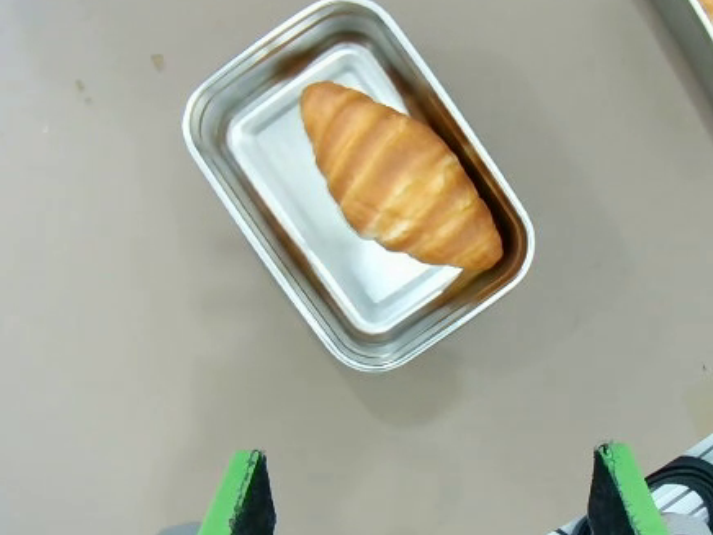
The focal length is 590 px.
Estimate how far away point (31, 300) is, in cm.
35.3
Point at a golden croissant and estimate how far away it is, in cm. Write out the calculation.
Position in the image: (399, 184)
Edge pixels: (337, 85), (448, 263)
Apparent size = √((448 - 337)² + (263 - 85)²) = 210 px
True size ≈ 12.0 cm
Distance = focal length × true size / apparent size = 590 × 12.0 / 210 = 33.7 cm
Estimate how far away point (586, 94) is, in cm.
35.5
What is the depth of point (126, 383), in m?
0.36
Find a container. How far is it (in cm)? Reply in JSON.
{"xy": [376, 306], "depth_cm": 36.5}
